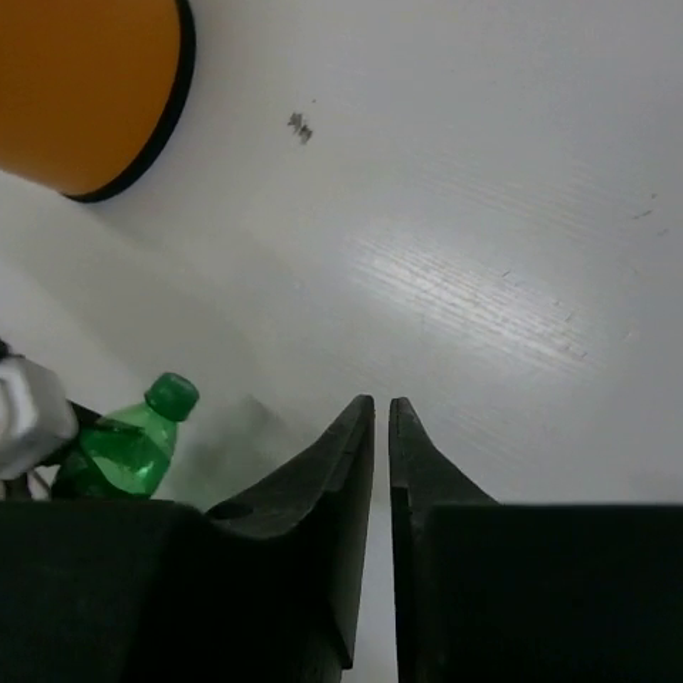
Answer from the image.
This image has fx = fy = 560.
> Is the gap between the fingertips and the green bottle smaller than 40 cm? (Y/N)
Y
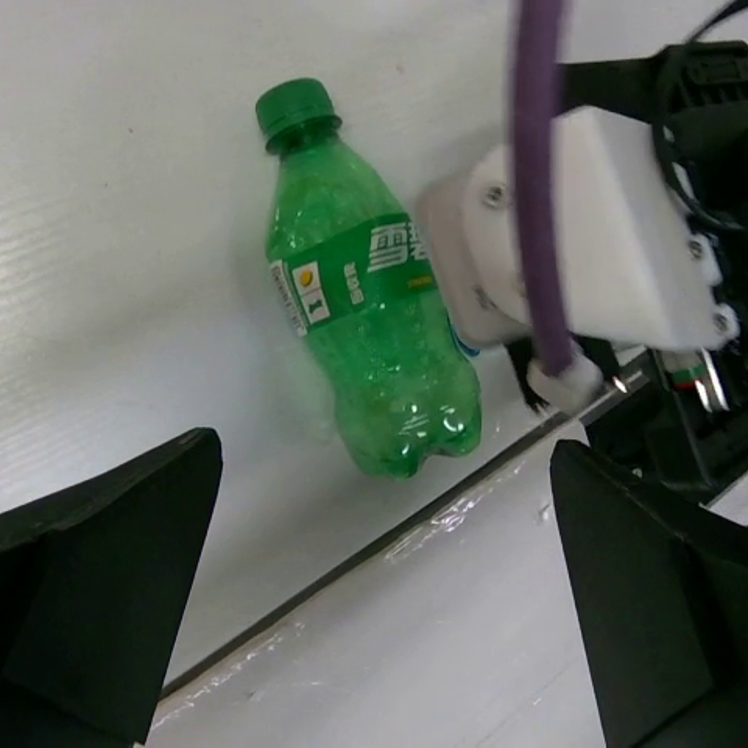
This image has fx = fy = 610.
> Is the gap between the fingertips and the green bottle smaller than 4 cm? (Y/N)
N
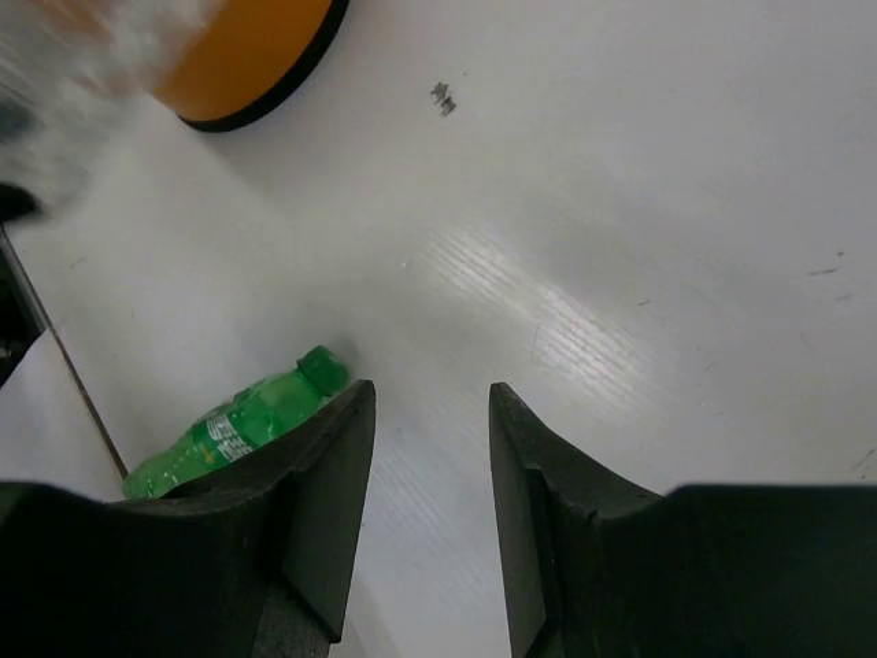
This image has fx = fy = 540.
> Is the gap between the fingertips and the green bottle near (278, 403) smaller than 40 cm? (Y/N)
Y
